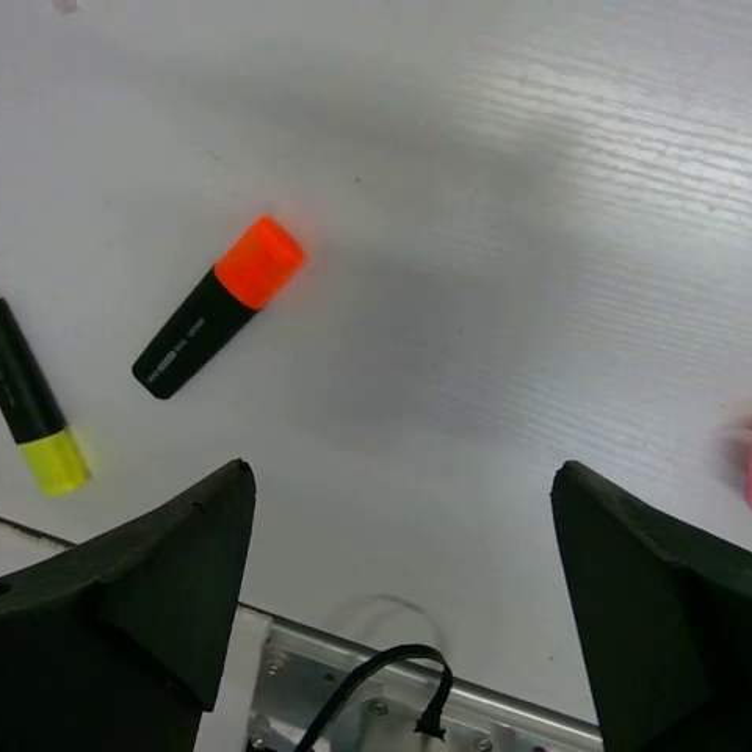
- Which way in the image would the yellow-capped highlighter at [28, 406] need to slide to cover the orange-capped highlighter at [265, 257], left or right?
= right
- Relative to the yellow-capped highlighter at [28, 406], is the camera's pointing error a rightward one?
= yes
